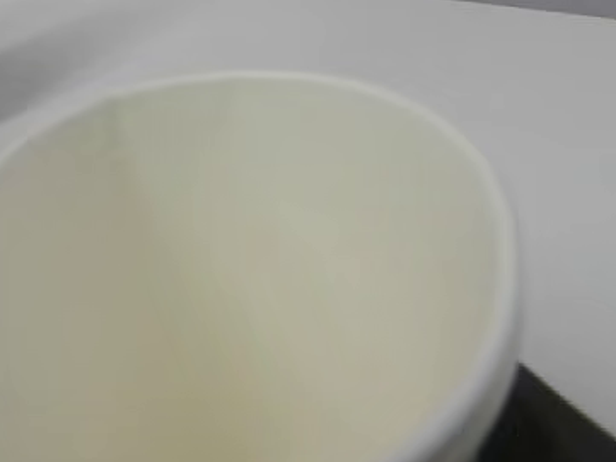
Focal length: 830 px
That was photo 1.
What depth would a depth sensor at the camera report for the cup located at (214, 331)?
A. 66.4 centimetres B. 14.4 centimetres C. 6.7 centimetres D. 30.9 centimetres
B. 14.4 centimetres
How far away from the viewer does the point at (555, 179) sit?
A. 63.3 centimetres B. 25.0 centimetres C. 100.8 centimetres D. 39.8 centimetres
B. 25.0 centimetres
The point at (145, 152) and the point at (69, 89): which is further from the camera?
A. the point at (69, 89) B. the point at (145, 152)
A. the point at (69, 89)
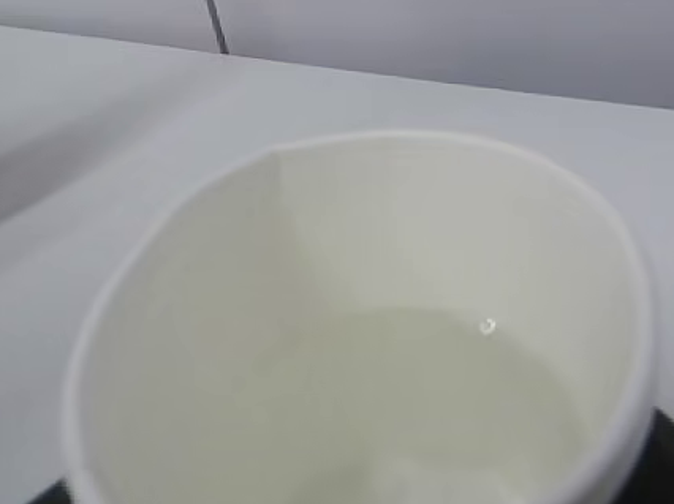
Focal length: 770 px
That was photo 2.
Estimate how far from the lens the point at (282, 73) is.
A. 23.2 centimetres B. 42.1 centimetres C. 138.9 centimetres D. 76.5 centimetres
B. 42.1 centimetres
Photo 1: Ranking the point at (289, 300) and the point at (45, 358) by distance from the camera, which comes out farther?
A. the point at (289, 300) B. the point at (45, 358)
A. the point at (289, 300)
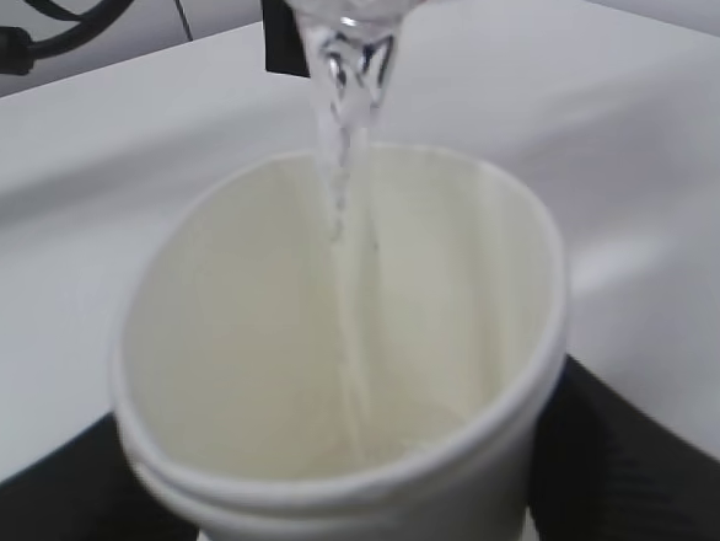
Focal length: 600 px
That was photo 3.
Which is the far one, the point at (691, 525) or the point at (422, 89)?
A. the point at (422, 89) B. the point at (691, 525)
A. the point at (422, 89)
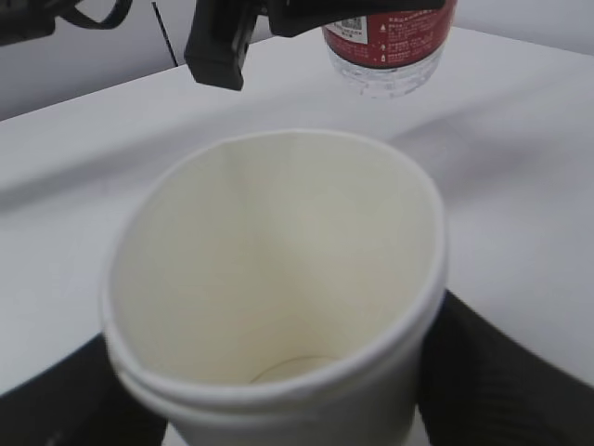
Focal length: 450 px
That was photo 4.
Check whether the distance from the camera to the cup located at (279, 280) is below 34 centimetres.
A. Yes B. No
A. Yes
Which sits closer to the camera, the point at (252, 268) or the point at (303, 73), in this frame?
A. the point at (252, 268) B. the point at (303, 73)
A. the point at (252, 268)
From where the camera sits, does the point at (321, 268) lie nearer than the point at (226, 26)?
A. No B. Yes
B. Yes
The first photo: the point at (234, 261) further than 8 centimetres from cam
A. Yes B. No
A. Yes
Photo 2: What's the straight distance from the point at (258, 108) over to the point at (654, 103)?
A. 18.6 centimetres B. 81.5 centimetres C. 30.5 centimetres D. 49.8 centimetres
A. 18.6 centimetres
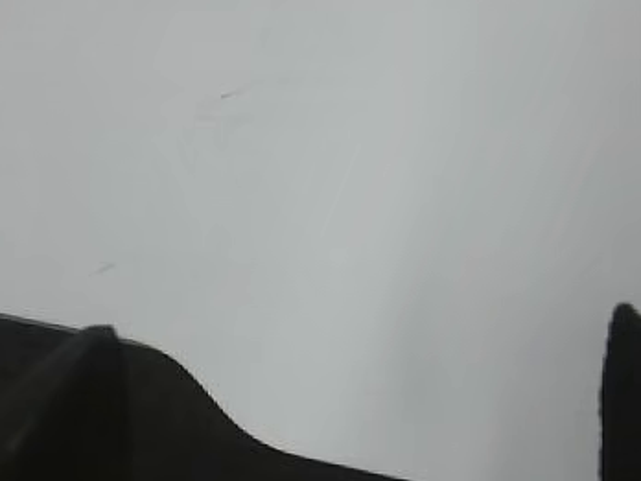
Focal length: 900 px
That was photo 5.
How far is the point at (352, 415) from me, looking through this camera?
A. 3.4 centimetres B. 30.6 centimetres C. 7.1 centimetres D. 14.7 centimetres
B. 30.6 centimetres
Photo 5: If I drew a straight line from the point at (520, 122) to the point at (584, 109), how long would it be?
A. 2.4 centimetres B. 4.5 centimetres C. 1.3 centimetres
A. 2.4 centimetres
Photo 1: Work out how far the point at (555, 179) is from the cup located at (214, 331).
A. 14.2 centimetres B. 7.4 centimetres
A. 14.2 centimetres
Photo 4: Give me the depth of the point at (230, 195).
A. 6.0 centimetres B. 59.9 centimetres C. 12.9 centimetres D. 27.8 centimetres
C. 12.9 centimetres
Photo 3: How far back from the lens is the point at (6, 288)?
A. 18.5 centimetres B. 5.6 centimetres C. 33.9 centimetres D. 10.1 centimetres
C. 33.9 centimetres
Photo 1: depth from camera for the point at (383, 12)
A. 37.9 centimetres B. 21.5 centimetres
A. 37.9 centimetres
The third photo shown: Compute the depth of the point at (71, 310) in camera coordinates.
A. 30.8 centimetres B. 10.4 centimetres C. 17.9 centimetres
A. 30.8 centimetres
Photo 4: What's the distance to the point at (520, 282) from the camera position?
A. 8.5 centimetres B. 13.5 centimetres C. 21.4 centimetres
C. 21.4 centimetres
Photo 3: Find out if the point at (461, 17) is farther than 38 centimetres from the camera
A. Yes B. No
A. Yes
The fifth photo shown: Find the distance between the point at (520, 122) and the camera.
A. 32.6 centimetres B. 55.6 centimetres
A. 32.6 centimetres
